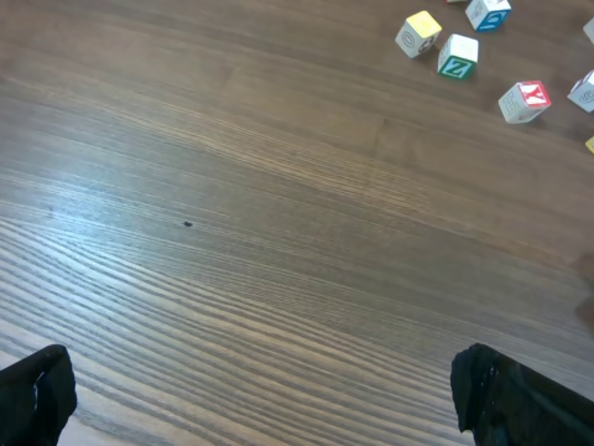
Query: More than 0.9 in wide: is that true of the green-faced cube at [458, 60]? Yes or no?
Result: yes
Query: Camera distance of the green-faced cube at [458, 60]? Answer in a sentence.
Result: It's 16.5 in away.
